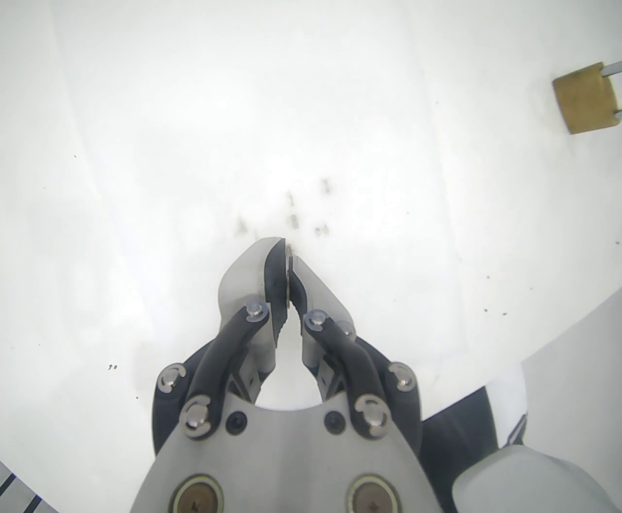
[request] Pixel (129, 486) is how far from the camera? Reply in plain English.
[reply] It's 17.5 cm away.
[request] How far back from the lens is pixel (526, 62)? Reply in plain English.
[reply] I'd say 14.3 cm.
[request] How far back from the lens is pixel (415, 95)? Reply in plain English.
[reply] Roughly 14.1 cm from the viewpoint.
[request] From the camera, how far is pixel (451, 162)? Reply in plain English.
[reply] I'd estimate 15.3 cm.
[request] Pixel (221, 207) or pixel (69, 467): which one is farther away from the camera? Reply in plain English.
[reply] The more distant is pixel (69, 467).
